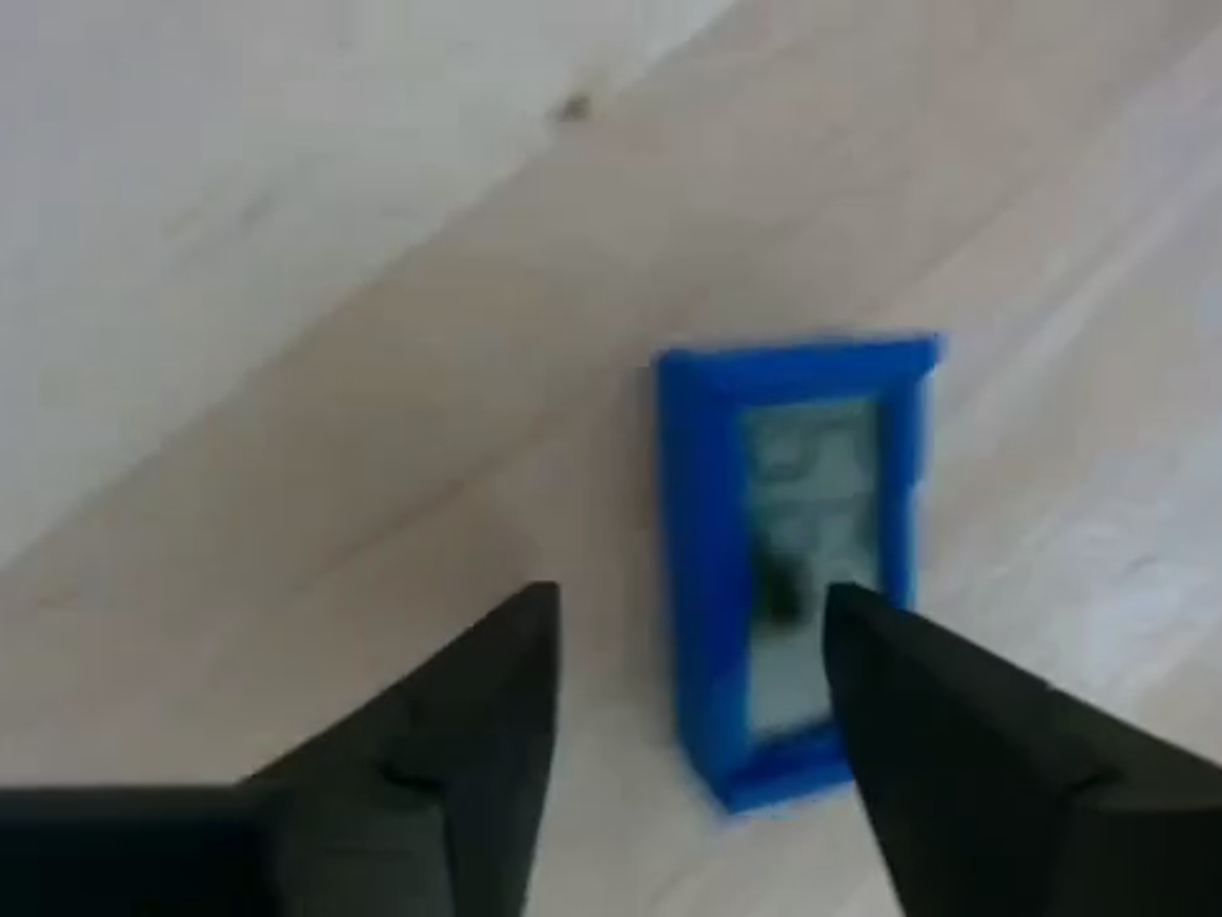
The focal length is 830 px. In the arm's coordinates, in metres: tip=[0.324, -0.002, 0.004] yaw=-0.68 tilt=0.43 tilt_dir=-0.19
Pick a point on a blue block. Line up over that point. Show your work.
Blue block: at (800, 510)
Where the gripper would land: (691, 612)
Offset right in the picture ≈ 0.014 m
Offset up in the picture ≈ 0.014 m
Picture right, in the arm's axes = (cos(yaw), sin(yaw)) = (cos(-0.68), sin(-0.68)) = (0.778, -0.629)
Picture up, in the arm's axes = (-sin(yaw), cos(yaw)) = (0.629, 0.778)
Move = offset right · picture right + offset up · picture up = 0.014 · (0.778, -0.629) + 0.014 · (0.629, 0.778) = (0.020, 0.002) m
Target = tip + move = (0.324, -0.002) + (0.020, 0.002) = (0.344, 0.000) m
Length of the move = √(0.020² + 0.002²) = 0.02010 m
Lined up before the move (within 0.02 m)? 0.02010 ≥ 0.02, so no
